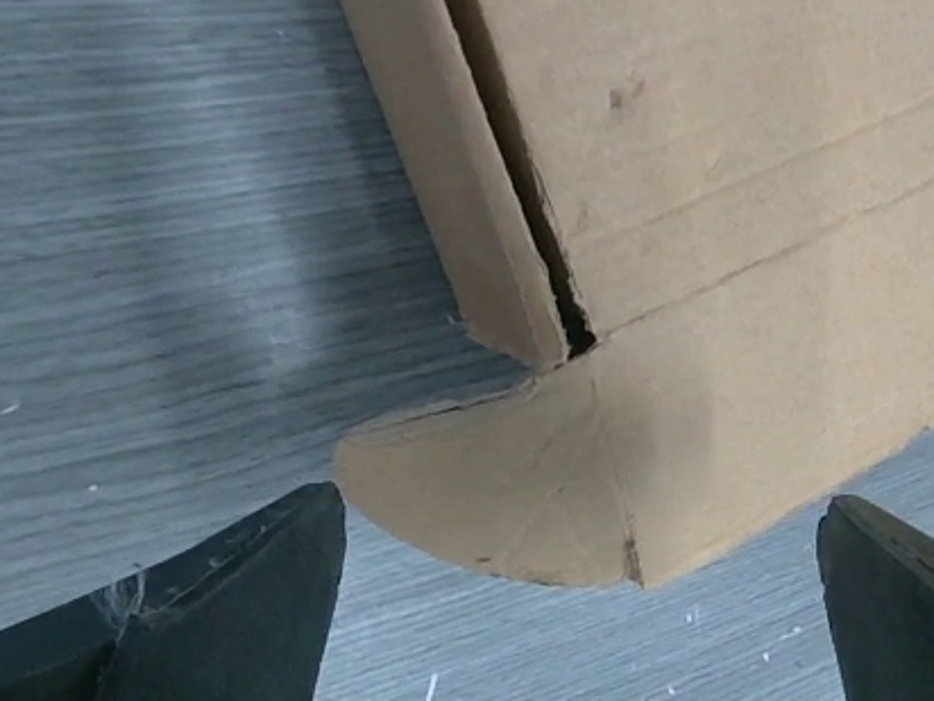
Is the gripper going to be short of the box seen at <794, 146> even after moving 0.027 meters in the direction it points?
[A] No
[B] Yes
B
What lateral offset do the fingertips have to make up to be aligned with the box seen at <794, 146>?
[A] left by 0.04 meters
[B] right by 0.04 meters
B
